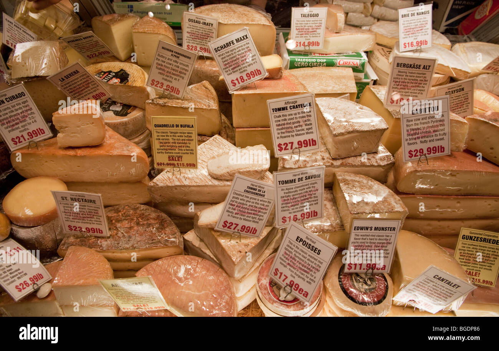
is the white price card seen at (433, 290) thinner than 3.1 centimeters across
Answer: no
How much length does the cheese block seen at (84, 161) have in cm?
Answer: 26.2
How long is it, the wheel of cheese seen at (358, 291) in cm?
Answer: 12.0
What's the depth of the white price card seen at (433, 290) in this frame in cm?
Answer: 65.7
